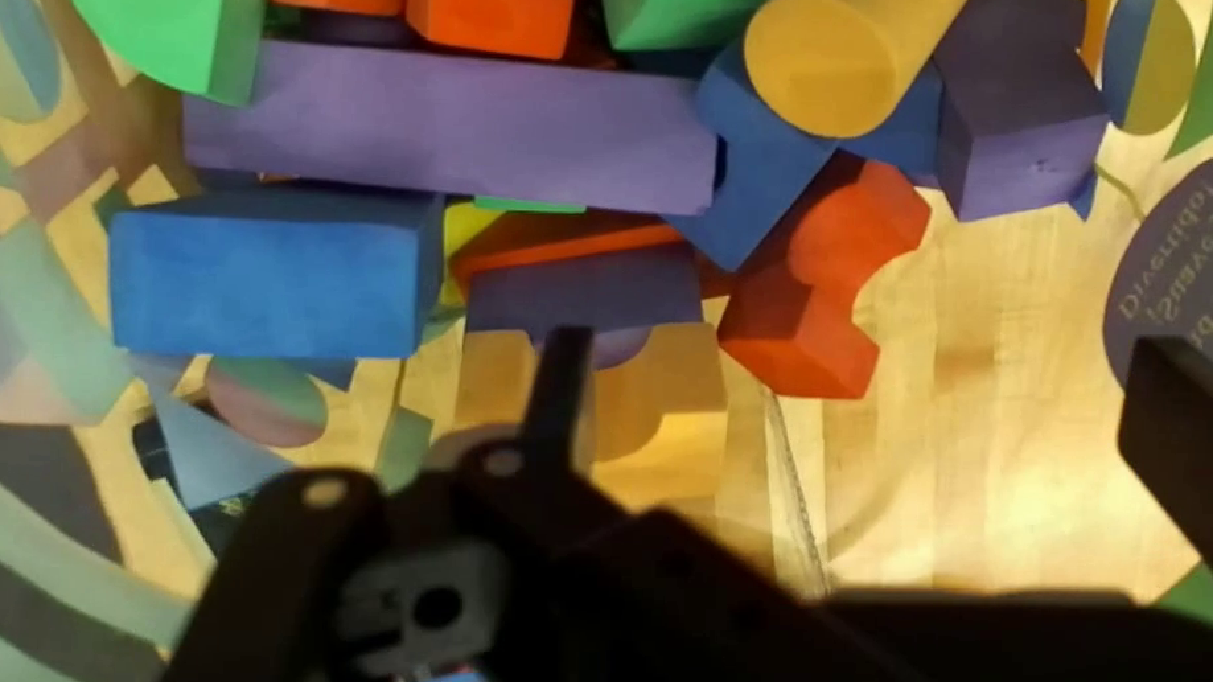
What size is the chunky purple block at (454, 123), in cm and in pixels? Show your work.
True size ≈ 14.9 cm
Endpoints: (186, 97), (715, 150)
Size in the image = sqrt((715 - 186)^2 + (150 - 97)^2) = 532 px
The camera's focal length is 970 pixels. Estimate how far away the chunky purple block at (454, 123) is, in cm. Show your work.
Distance = focal length * true size / size in the image = 970 * 14.9 / 532 = 27.2 cm
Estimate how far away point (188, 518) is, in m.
0.24
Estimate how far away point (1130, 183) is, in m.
0.25
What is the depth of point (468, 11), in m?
0.26
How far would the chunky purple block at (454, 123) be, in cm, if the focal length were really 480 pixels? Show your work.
Distance = focal length * true size / size in the image = 480 * 14.9 / 532 = 13.4 cm
